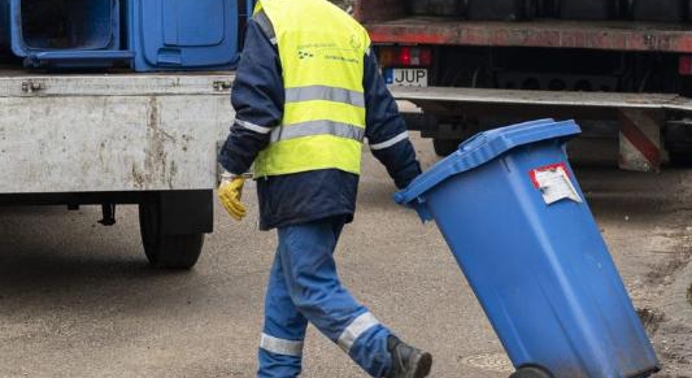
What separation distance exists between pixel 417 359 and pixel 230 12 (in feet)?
14.3

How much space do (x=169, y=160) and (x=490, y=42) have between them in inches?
276

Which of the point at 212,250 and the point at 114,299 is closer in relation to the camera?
the point at 114,299

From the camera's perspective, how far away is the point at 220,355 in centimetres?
1266

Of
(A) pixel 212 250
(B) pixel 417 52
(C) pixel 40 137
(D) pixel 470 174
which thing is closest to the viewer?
(D) pixel 470 174

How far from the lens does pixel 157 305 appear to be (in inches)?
569

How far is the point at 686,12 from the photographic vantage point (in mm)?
22273

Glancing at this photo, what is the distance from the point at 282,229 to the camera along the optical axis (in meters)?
10.8

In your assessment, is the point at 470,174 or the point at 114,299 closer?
the point at 470,174

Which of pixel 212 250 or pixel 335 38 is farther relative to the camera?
pixel 212 250

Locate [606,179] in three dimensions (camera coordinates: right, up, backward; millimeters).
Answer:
(1804, 63, -22972)

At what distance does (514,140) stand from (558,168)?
1.09 feet

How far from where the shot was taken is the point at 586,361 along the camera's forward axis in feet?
33.8

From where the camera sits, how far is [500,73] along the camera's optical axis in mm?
21485

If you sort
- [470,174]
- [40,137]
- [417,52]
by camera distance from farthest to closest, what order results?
[417,52], [40,137], [470,174]

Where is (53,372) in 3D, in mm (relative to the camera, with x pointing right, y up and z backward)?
(-1053, -660, -12008)

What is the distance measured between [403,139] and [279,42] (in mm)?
703

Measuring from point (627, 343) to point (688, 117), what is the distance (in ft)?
30.8

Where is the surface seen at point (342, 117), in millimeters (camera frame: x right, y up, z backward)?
(-13, 231, -10765)

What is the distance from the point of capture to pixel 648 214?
20.2 m

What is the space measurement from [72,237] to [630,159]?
3435mm

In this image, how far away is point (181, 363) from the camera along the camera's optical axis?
40.6 feet

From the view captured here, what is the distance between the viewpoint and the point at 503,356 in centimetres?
1272
